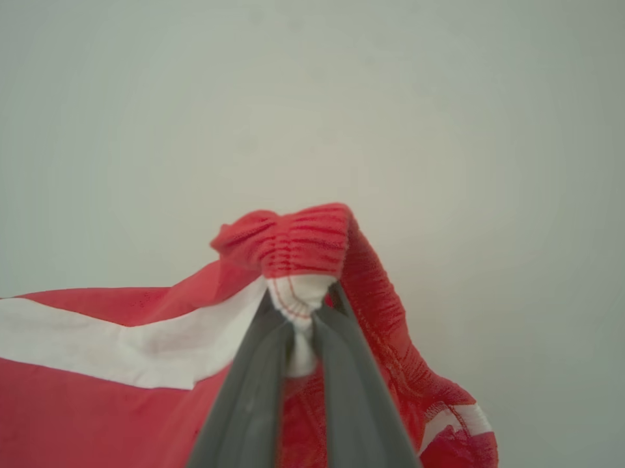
[request] From this vantage point, how far off is pixel (583,182) in inches? Just the number.
[reply] 12.0
[request] Which lies at a shorter distance from the camera: pixel (495,306) or pixel (137,130)?
[reply] pixel (495,306)
[request] Judge whether pixel (240,55) lies more than 30 in away from the camera.
[reply] No.
[request] Am I right that pixel (61,138) is closer to the camera than pixel (429,129), or not?
[reply] No.
[request] Less than 20 in between the lens and pixel (620,323)?
[reply] Yes.
[request] what is distance between pixel (495,306) and pixel (620,323)
[inches] Just the number.
[reply] 4.9
